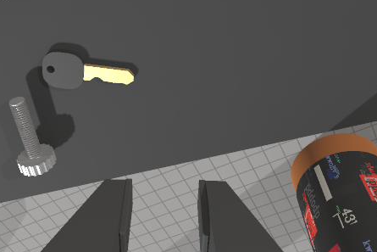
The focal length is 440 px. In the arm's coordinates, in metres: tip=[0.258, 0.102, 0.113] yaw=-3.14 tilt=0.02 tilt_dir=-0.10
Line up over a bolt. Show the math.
Bolt: pixel (34, 151)
Going straight down, the gripper lands at: (172, 54)
Gap right in the image ≈ -0.069 m
Gap up in the image ≈ -0.052 m
Image right, in the arm's axes = (cos(yaw), sin(yaw)) = (cos(-3.14), sin(-3.14)) = (-1.000, -0.002)
Image up, in the arm's axes = (-sin(yaw), cos(yaw)) = (0.002, -1.000)
Move = gap right × image right + gap up × image up = -0.069 × (-1.000, -0.002) + (-0.052) × (0.002, -1.000) = (0.069, 0.052) m
New position = tip + move = (0.258, 0.102) + (0.069, 0.052) = (0.327, 0.154) m
Distance to move = √(0.069² + 0.052²) = 0.086 m
Lined up to begin with (within 0.02 m)? 0.086 ≥ 0.02, so no
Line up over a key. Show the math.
Key: pixel (78, 70)
Going straight down, the gripper lands at: (172, 54)
Gap right in the image ≈ -0.045 m
Gap up in the image ≈ -0.009 m
Image right, in the arm's axes = (cos(yaw), sin(yaw)) = (cos(-3.14), sin(-3.14)) = (-1.000, -0.002)
Image up, in the arm's axes = (-sin(yaw), cos(yaw)) = (0.002, -1.000)
Move = gap right × image right + gap up × image up = -0.045 × (-1.000, -0.002) + (-0.009) × (0.002, -1.000) = (0.045, 0.009) m
New position = tip + move = (0.258, 0.102) + (0.045, 0.009) = (0.303, 0.111) m
Distance to move = √(0.045² + 0.009²) = 0.046 m
Lined up to begin with (within 0.02 m)? 0.046 ≥ 0.02, so no
